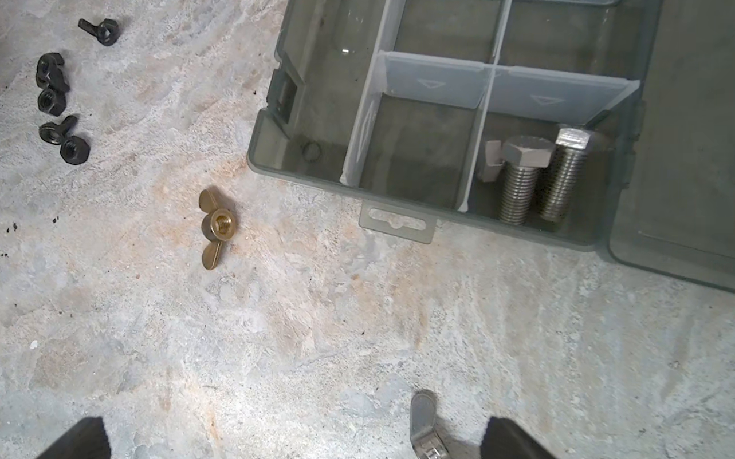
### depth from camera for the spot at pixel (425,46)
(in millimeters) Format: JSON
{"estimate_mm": 277}

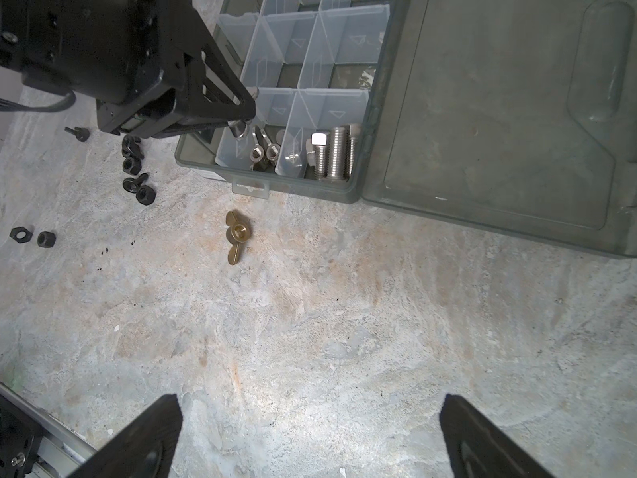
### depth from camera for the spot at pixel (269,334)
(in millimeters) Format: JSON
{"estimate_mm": 265}

